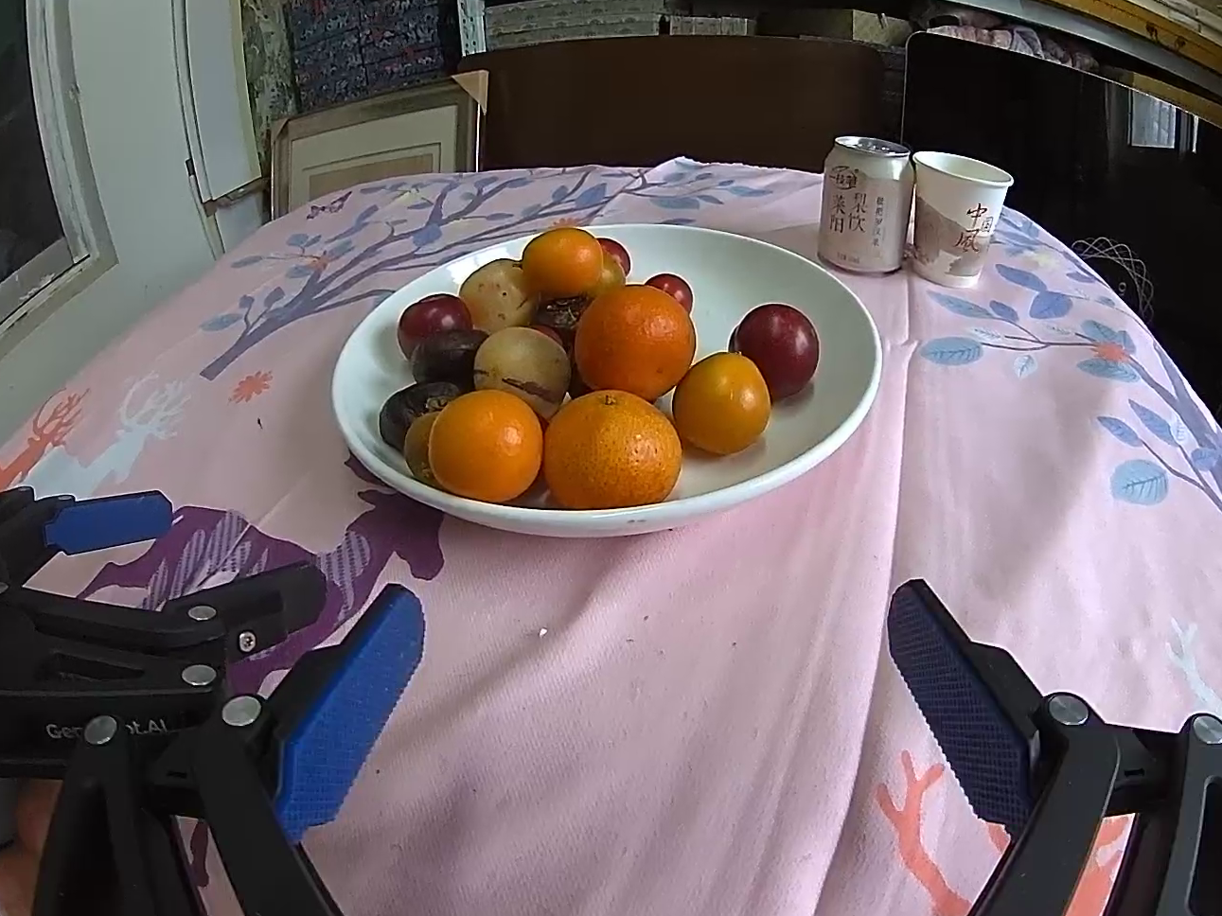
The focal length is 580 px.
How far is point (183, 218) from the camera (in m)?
1.002
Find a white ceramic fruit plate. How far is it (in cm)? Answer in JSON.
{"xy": [730, 273], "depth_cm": 34.3}
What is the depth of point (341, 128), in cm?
112.2
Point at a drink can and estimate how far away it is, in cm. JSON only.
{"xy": [867, 174], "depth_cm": 34.0}
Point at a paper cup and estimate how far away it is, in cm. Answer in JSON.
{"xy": [962, 196], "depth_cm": 31.9}
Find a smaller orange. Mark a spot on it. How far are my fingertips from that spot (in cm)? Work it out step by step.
Where the fingertips would meet: at (663, 585), depth ≈ 12.9 cm
Smaller orange: at (719, 405), depth ≈ 21.6 cm
Ahead = object depth − fingertip depth = 21.6 − 12.9 = 8.7 cm
Right of the fingertips ≈ 2.2 cm
Down from the fingertips ≈ -4.4 cm
Distance = √(ahead² + right² + down²) = √(8.7² + 2.2² + (-4.4)²) = 10.0 cm
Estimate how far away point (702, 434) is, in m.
0.221
